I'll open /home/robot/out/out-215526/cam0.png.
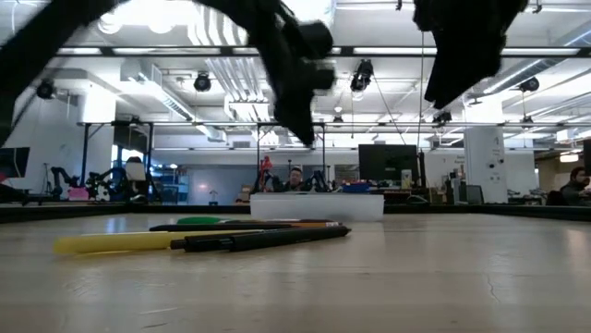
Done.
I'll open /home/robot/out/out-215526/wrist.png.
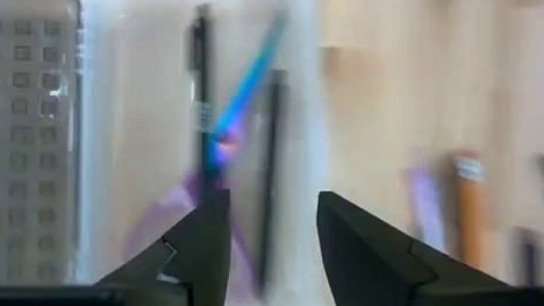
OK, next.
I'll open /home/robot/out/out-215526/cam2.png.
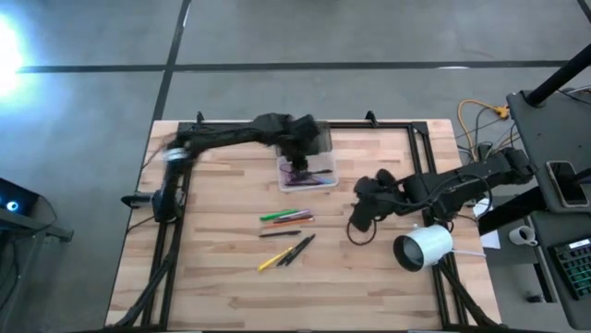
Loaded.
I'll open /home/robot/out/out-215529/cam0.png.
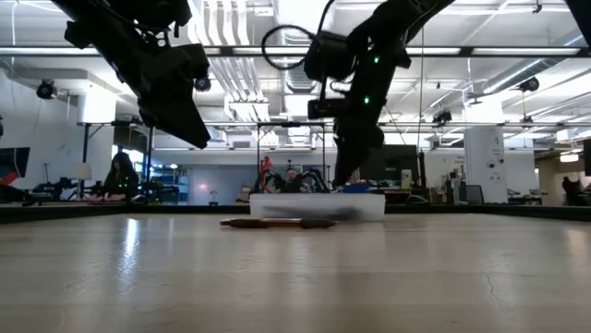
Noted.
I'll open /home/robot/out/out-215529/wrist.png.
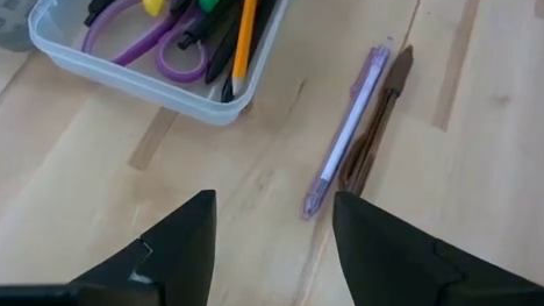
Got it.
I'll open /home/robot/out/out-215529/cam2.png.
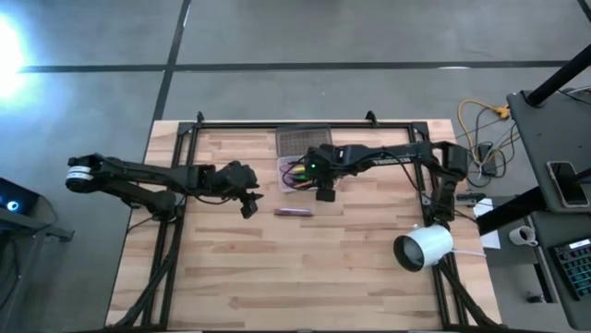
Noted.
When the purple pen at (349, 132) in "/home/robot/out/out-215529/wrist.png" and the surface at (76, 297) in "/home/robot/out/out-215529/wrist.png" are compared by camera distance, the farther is the purple pen at (349, 132) in "/home/robot/out/out-215529/wrist.png".
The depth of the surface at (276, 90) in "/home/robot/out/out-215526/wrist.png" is 24 cm.
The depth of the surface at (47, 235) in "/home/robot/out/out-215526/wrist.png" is 22 cm.
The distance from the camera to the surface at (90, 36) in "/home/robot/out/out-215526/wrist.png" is 22 cm.
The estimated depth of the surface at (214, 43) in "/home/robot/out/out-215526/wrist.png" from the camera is 24 cm.
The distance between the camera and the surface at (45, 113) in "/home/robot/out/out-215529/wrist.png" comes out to 24 cm.
